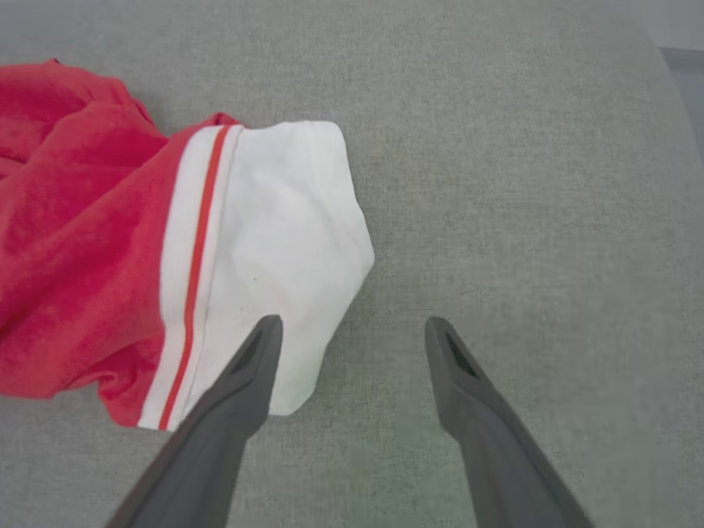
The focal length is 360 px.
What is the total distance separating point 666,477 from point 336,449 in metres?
0.167

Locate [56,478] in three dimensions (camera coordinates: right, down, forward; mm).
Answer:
(-140, 102, 165)

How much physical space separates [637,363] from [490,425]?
0.173 m

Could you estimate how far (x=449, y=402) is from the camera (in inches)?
3.41

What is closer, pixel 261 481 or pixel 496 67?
pixel 261 481

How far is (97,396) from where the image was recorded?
16.0cm

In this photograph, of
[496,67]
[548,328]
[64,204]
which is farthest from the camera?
[496,67]

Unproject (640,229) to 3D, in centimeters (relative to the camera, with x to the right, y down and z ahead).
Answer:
(17.3, -2.1, 21.4)

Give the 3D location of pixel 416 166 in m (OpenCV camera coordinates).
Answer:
(0.039, -0.059, 0.220)

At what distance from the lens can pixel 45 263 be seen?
0.447 feet

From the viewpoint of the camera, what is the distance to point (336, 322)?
162 millimetres

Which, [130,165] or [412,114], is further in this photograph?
[412,114]

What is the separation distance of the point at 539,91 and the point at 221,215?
0.222 meters

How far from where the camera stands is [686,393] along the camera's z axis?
0.616ft

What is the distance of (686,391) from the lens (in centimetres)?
18.8

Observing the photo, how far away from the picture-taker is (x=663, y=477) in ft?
0.580

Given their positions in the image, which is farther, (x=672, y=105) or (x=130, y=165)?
(x=672, y=105)

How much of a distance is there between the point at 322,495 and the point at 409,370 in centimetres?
7.2

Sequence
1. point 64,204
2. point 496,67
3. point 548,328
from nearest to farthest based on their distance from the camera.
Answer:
point 64,204 → point 548,328 → point 496,67

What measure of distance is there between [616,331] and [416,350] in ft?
0.366

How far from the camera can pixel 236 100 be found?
0.228 m

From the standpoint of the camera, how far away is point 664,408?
0.609 ft

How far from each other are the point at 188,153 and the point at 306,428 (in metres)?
0.139
